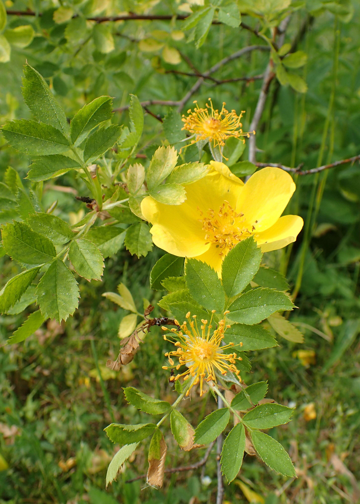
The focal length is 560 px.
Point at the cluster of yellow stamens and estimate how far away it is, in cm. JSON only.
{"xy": [200, 350], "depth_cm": 17.4}
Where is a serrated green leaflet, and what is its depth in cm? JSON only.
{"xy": [42, 100], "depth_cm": 16.6}
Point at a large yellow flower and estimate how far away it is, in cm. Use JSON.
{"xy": [226, 215], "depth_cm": 20.3}
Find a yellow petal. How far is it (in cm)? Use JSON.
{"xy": [175, 227], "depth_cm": 19.1}
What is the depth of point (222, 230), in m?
0.20
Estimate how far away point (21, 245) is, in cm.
16.6
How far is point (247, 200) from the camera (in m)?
0.20
